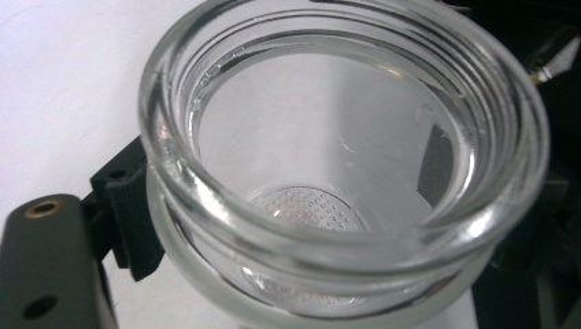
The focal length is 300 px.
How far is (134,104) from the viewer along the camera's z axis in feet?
0.72

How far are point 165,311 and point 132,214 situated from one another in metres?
0.10

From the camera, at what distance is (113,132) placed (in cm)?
20.6

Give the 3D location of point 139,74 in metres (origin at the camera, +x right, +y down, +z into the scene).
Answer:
(-0.120, -0.071, 0.233)

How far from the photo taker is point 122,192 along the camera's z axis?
2.89 inches

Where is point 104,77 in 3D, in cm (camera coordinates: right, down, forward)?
(-14.5, -6.8, 23.0)

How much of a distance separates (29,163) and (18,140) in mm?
23

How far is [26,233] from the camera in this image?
2.48 inches

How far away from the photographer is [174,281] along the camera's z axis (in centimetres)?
16.1

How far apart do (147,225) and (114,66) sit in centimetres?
21.1

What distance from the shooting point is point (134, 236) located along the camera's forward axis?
0.08 m

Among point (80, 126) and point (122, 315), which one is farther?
point (80, 126)

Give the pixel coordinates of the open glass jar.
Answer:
(343, 165)

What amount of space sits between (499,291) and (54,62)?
34.8cm

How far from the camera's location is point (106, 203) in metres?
0.08

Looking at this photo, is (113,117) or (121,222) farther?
(113,117)

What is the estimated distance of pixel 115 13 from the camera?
26.9 centimetres

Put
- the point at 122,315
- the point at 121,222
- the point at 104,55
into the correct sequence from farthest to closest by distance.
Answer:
the point at 104,55, the point at 122,315, the point at 121,222
